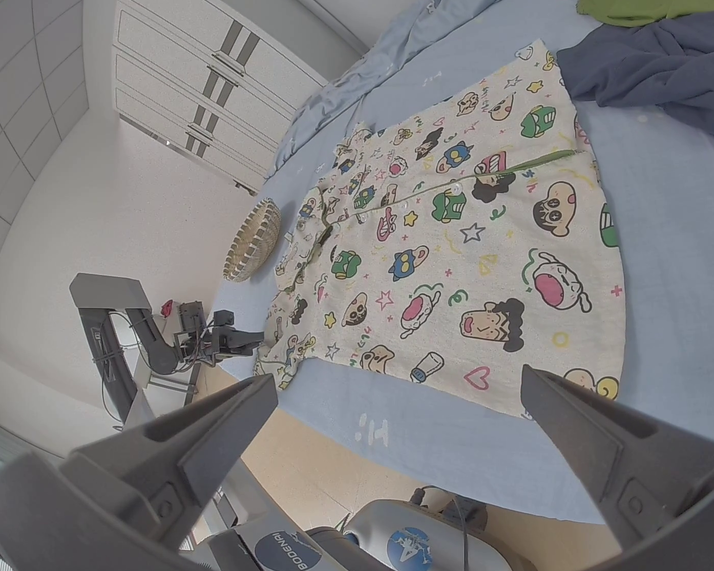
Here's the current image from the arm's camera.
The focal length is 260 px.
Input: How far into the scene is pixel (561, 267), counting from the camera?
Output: 17.2cm
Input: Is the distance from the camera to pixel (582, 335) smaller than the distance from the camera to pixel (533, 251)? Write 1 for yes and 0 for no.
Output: 1
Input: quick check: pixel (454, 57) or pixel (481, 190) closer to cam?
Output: pixel (481, 190)
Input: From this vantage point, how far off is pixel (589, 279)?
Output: 15.3cm
